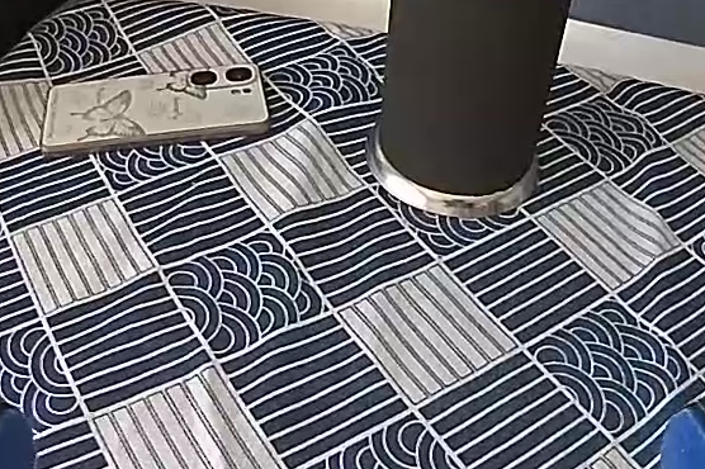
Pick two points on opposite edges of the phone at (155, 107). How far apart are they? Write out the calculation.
Physical size ≈ 16.1 cm
Edges: (44, 119), (265, 97)
Size in the image = √((265 − 44)² + (119 − 97)²) = 222 px
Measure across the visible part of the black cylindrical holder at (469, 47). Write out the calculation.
Physical size ≈ 9.8 cm
Edges: (385, 58), (551, 80)
Size in the image = √((551 − 385)² + (80 − 58)²) = 167 px
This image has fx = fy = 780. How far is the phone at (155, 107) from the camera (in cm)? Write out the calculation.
Depth = focal length × physical size ÷ size in the image = 780 × 16.1 ÷ 222 = 56.6 cm
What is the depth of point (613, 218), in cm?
49.0
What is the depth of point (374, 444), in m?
0.369
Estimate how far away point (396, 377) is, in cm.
39.9
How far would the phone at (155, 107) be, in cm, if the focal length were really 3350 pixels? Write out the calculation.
Depth = focal length × physical size ÷ size in the image = 3350 × 16.1 ÷ 222 = 243.0 cm
